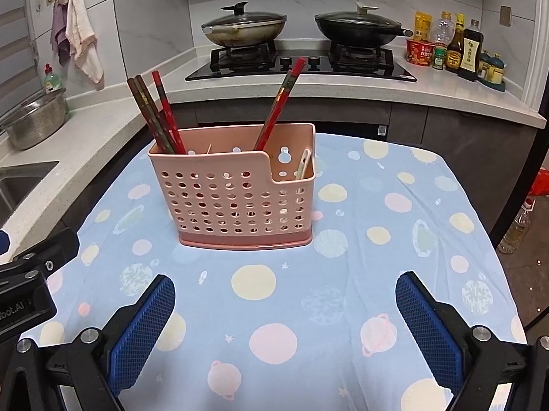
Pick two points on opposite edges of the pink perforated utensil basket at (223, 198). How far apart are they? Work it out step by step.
Actual span ~ 15.7 cm
Edges: (230, 126), (236, 249)
Span in pixels = sqrt((236 - 230)**2 + (249 - 126)**2) = 123 px
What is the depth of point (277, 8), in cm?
101.1
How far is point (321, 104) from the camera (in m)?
0.74
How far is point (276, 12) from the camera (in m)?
1.02
